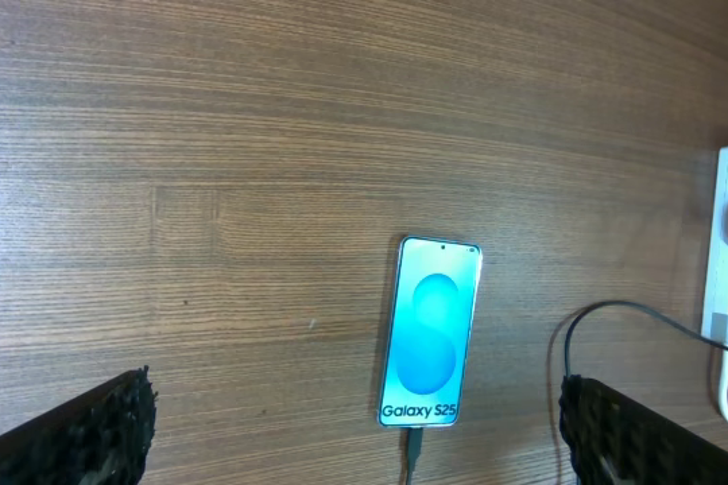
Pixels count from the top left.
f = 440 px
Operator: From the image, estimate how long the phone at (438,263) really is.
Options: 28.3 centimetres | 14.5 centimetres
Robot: 14.5 centimetres
